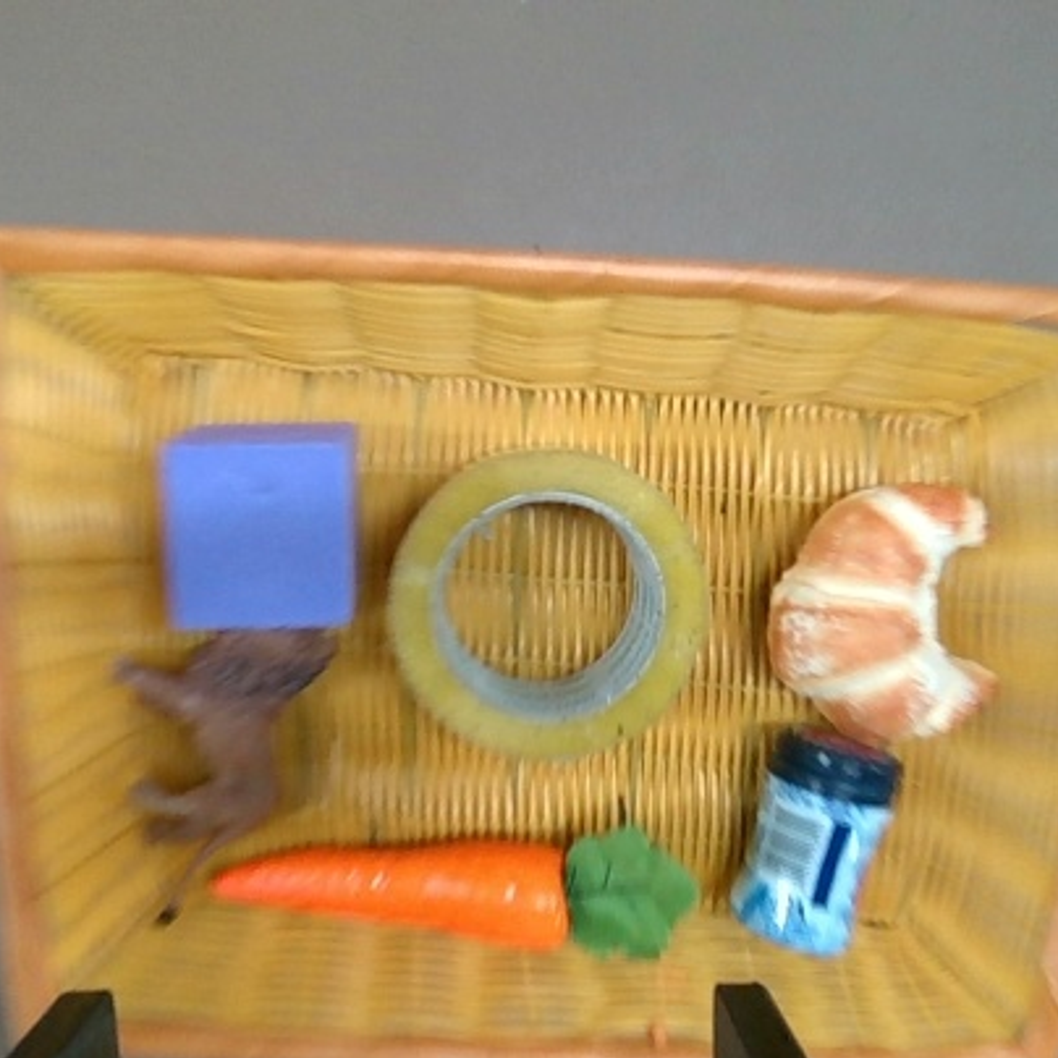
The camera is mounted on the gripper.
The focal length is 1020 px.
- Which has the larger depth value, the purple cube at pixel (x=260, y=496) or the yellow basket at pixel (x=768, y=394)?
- the yellow basket
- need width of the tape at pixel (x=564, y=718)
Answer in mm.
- 112mm
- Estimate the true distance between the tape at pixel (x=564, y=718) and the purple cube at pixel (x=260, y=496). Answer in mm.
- 130mm
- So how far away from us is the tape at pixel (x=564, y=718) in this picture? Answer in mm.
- 362mm
